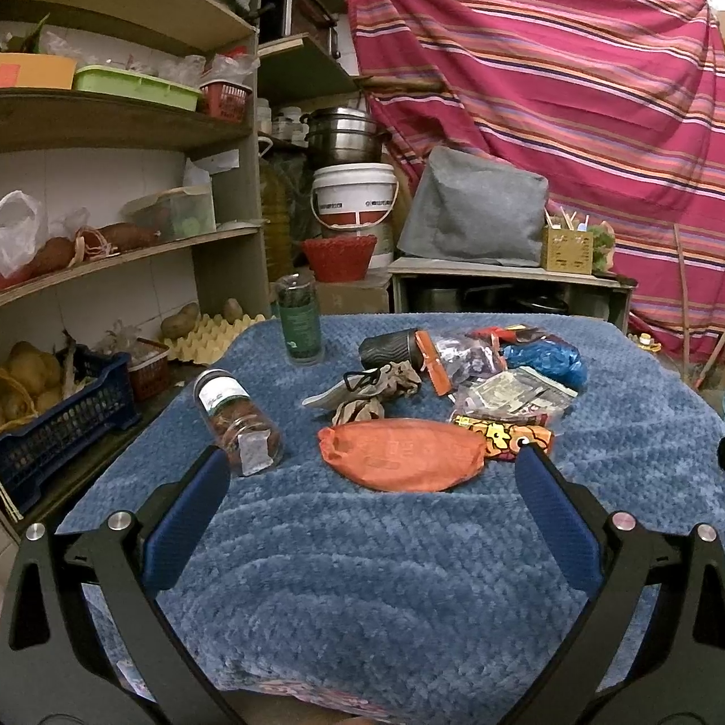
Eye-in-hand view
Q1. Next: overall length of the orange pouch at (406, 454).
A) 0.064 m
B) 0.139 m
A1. B) 0.139 m

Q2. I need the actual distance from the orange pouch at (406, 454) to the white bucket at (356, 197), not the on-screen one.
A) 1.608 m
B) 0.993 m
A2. B) 0.993 m

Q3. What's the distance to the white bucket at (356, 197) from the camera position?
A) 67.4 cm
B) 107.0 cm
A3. B) 107.0 cm

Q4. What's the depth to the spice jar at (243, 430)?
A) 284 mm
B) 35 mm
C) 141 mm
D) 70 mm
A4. A) 284 mm

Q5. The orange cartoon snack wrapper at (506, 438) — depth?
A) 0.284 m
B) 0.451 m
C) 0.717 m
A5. A) 0.284 m

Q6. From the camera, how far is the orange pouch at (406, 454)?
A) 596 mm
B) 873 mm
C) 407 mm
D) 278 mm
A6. D) 278 mm

